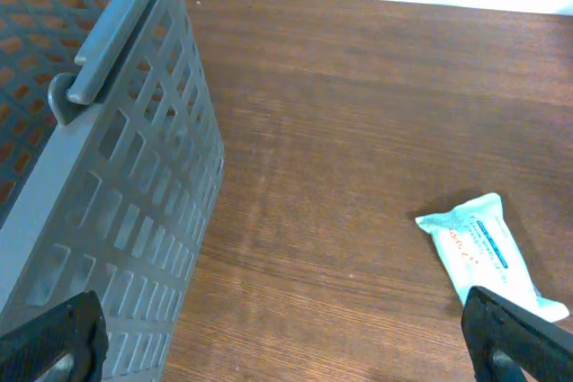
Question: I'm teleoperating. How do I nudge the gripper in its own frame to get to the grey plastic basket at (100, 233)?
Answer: It's 9.8 cm left, 3.8 cm down and 9.0 cm forward.

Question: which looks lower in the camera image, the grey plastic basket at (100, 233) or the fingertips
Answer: The fingertips are lower in the camera image.

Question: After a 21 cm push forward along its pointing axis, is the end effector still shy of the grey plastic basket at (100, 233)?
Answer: No.

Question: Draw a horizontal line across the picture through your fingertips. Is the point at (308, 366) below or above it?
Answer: In the picture, the point at (308, 366) is below the fingertips.

